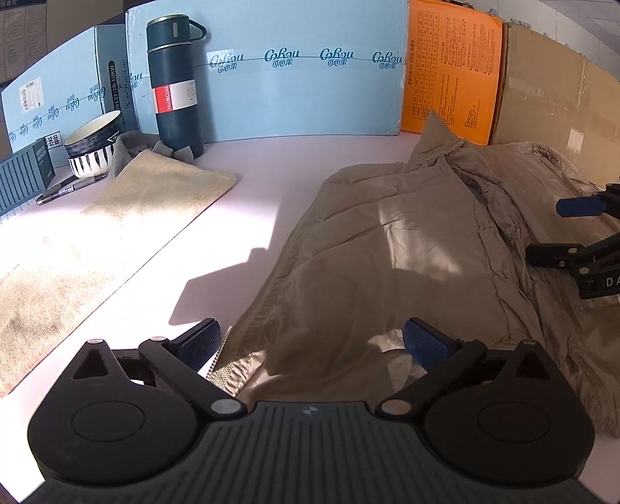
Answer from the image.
**Question:** Give me the range from the camera to the tan jacket located at (x=407, y=248). Report lengths in cm. Say it as you would aloud.
**Answer:** nineteen centimetres

**Question:** Compare the depth of the spot at (x=467, y=315) and the spot at (x=533, y=151); which is closer to the camera?
**Answer:** the spot at (x=467, y=315)

**Question:** How far is the spot at (x=190, y=313) beyond the spot at (x=143, y=403) as seen from the camera? Report lengths in cm. Say it as you would aloud.
**Answer:** eleven centimetres

**Question:** Do you think the spot at (x=515, y=219) or the spot at (x=132, y=126) is closer to the camera?
**Answer:** the spot at (x=515, y=219)

